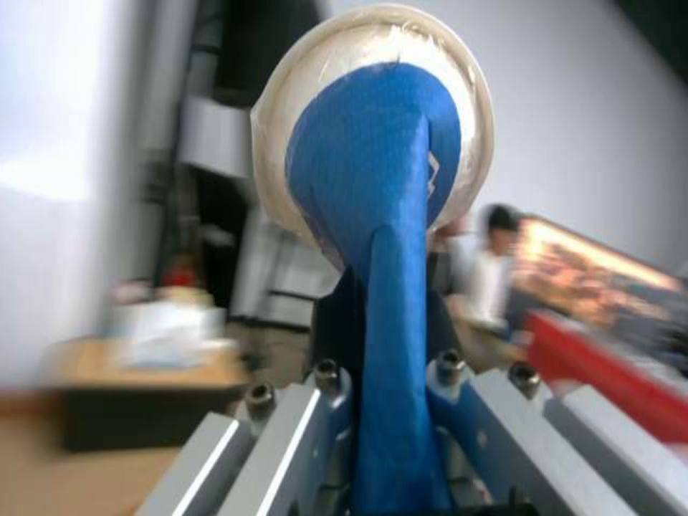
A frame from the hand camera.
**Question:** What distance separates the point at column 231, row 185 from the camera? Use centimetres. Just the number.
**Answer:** 247.8

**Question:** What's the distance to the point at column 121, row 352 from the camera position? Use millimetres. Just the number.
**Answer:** 481

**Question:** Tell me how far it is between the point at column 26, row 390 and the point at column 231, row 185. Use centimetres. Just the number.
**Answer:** 210.9

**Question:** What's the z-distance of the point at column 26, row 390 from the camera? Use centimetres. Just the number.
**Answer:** 47.2

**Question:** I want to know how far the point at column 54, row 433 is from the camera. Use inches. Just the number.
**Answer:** 17.5

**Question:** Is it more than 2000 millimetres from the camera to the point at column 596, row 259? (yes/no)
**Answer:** no

